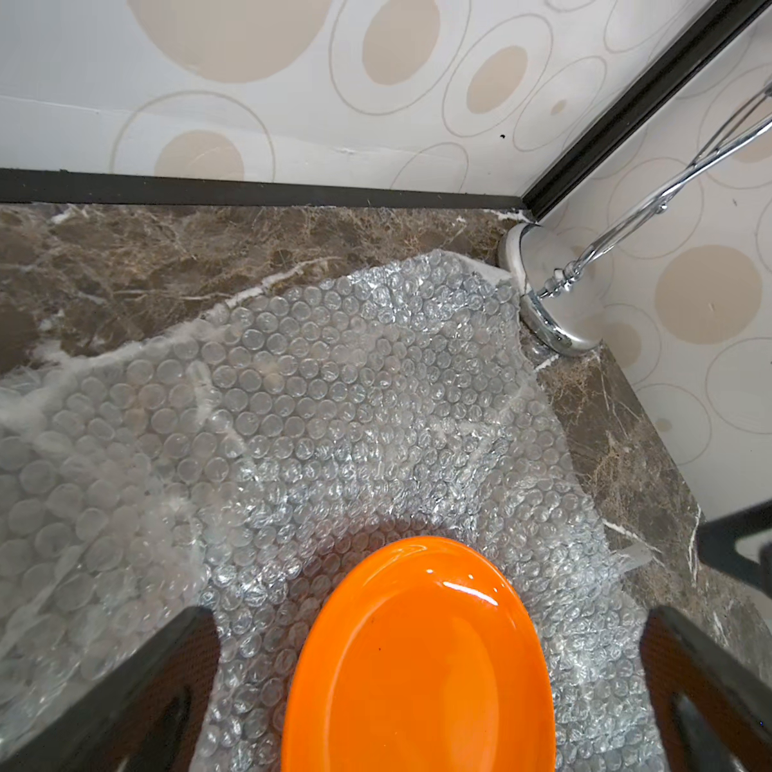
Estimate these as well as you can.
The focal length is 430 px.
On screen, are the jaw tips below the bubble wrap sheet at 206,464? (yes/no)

Yes.

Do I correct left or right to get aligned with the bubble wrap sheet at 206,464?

Left.

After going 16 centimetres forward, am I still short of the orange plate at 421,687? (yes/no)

No.

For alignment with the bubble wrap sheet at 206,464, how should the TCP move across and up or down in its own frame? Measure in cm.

10.3 centimetres left; 3.5 centimetres down.

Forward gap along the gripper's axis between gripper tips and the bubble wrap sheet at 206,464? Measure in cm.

~10.3 centimetres.

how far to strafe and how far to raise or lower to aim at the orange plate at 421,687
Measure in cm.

0.3 centimetres left; 13.8 centimetres down.

